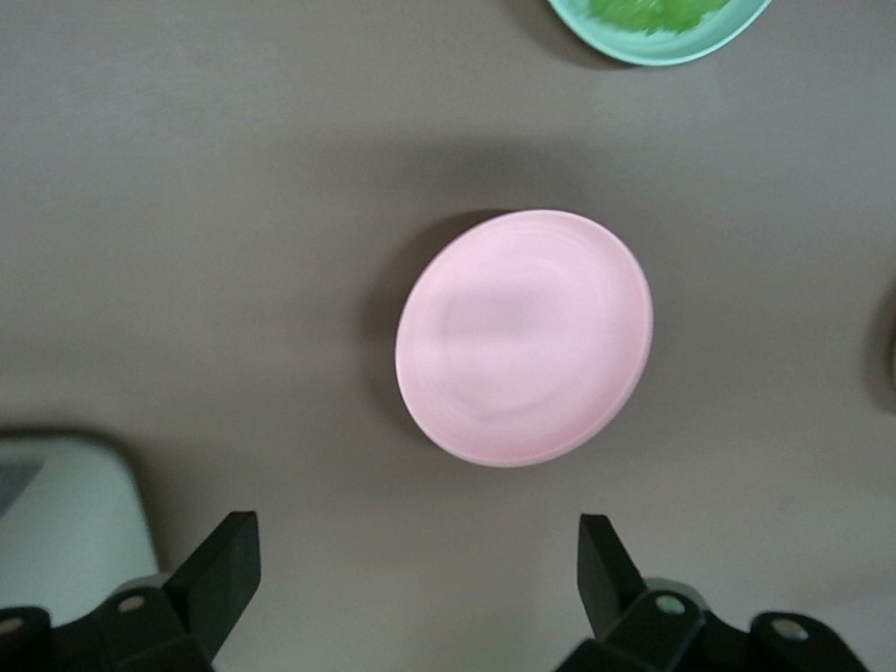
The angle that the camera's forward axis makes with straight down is 24 deg.
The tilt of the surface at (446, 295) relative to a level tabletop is 14 deg.
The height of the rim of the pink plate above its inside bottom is 2.2 centimetres.
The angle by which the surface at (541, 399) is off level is 12 deg.
